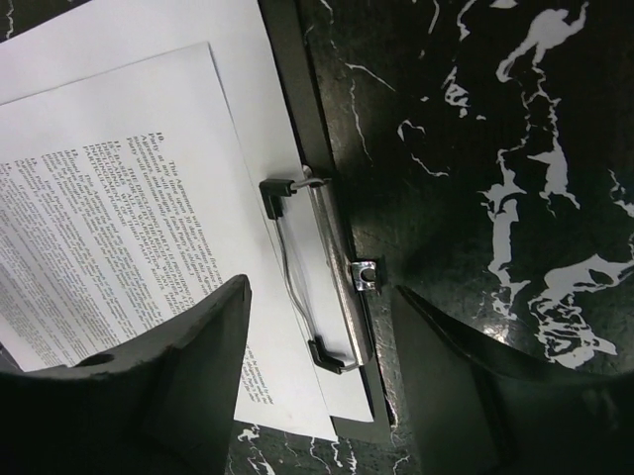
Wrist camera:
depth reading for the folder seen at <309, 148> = 0.139 m.
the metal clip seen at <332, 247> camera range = 0.157 m.
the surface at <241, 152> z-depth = 0.149 m.
